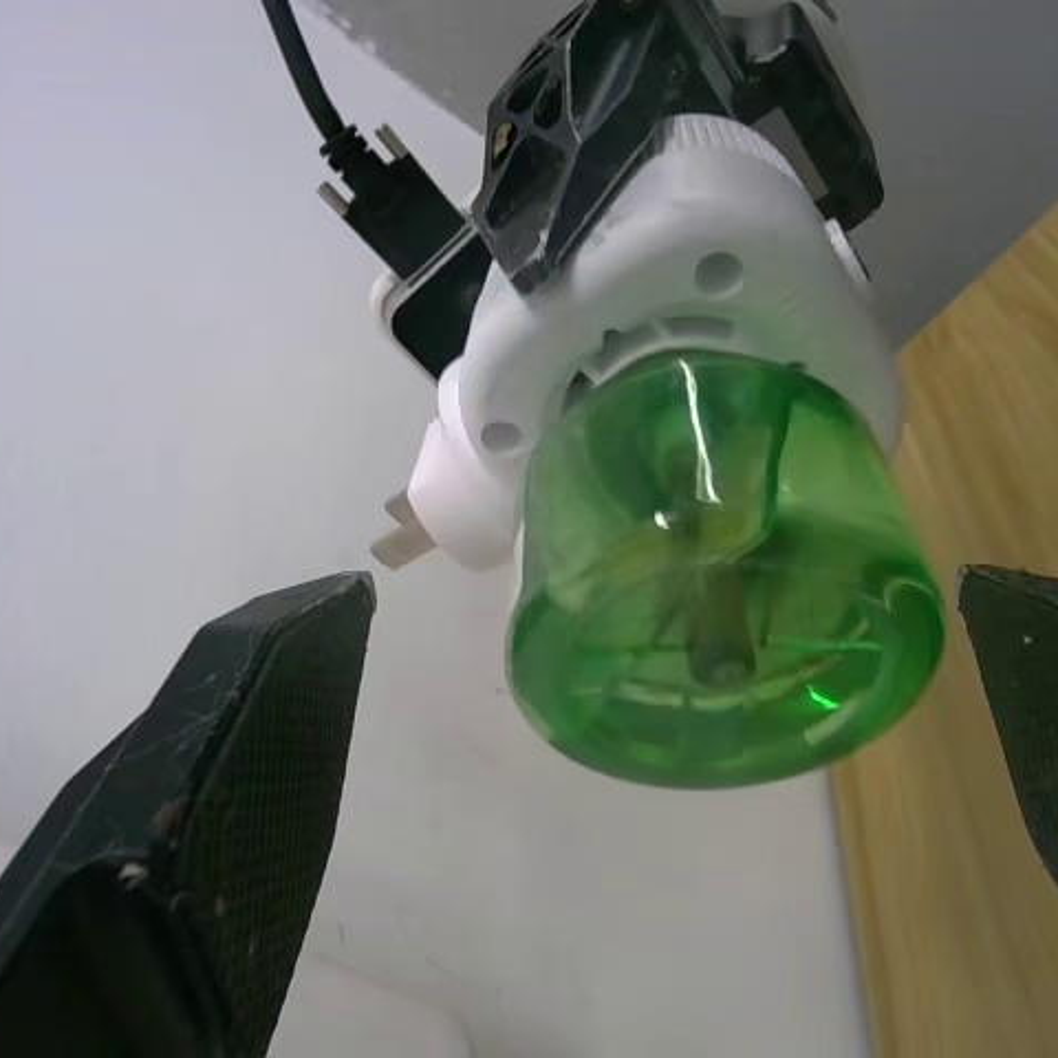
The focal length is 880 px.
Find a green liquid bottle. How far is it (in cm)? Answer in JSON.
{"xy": [730, 611], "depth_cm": 9.6}
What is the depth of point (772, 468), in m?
0.094
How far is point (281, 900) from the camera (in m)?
0.072
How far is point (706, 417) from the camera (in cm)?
9.9
